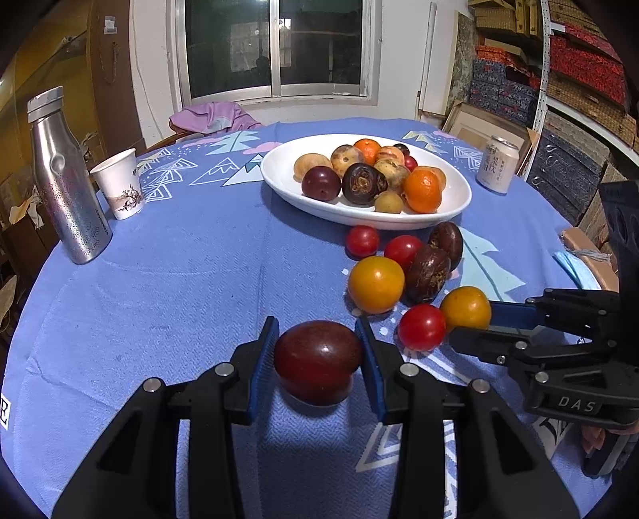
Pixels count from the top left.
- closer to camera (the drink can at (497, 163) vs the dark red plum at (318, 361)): the dark red plum
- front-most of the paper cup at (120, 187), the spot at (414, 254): the spot at (414, 254)
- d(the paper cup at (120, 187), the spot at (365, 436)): 0.365 meters
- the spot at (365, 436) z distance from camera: 0.107 meters
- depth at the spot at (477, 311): 0.131 meters
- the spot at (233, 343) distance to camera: 0.149 meters
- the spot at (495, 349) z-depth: 0.102 meters
